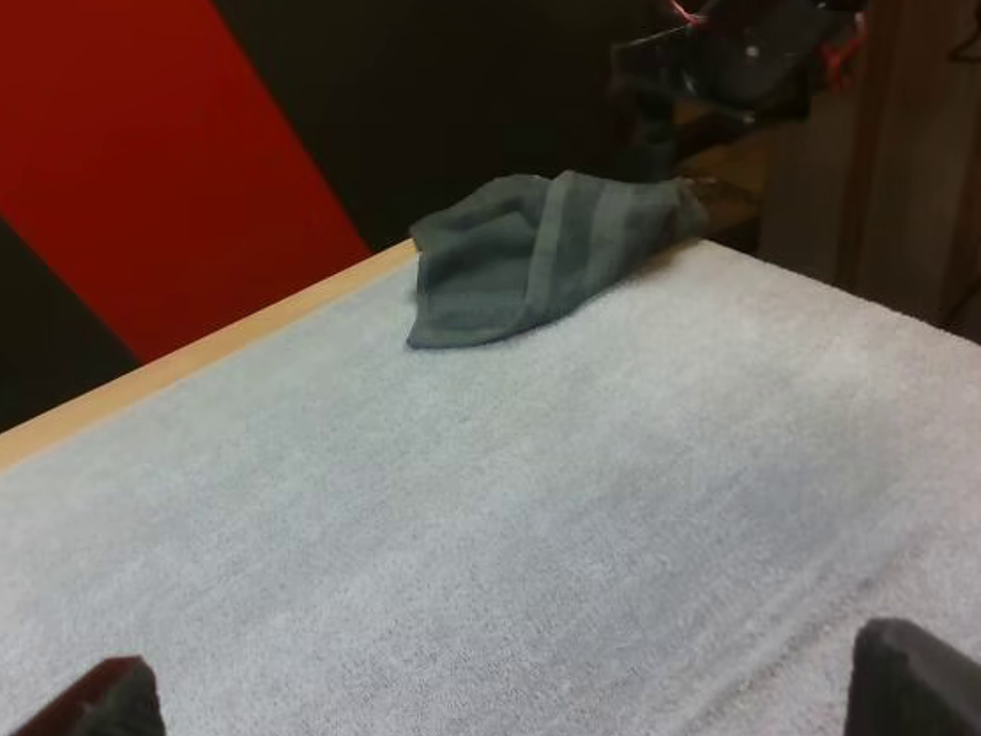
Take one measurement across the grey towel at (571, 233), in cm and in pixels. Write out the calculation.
True span ≈ 24.4 cm
Edge pixels: (417, 287), (689, 193)
Span in pixels = √((689 − 417)² + (287 − 193)²) = 288 px
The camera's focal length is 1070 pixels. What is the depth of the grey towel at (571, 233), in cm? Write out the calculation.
Depth = focal length × true span / span in pixels = 1070 × 24.4 / 288 = 90.7 cm
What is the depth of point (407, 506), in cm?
65.2
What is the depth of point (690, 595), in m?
0.580
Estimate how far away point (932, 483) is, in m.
0.637
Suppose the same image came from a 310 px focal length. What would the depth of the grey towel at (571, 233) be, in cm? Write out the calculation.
Depth = focal length × true span / span in pixels = 310 × 24.4 / 288 = 26.3 cm
